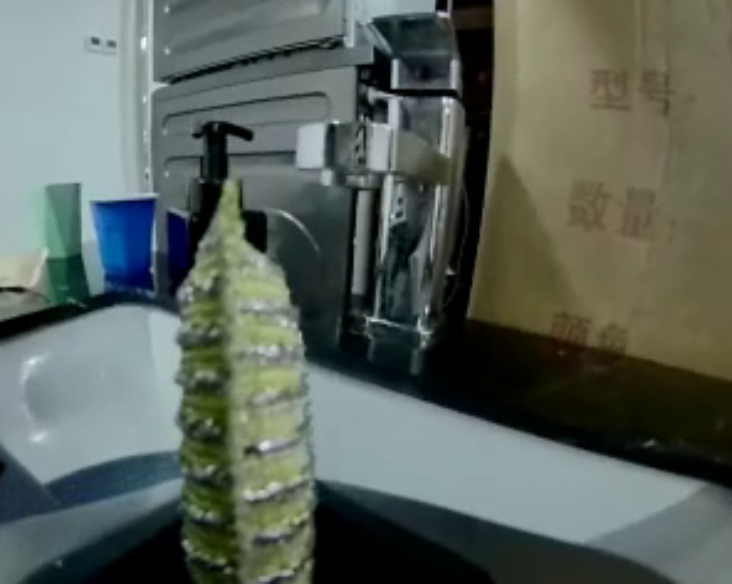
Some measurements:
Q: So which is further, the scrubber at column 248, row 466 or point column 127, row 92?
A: point column 127, row 92
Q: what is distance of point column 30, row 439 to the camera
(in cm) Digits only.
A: 18.5
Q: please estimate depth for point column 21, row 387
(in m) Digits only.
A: 0.186
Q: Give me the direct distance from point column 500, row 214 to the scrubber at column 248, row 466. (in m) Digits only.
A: 0.262
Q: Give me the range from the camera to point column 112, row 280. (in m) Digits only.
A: 0.292
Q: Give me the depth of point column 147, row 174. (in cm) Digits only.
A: 210.9
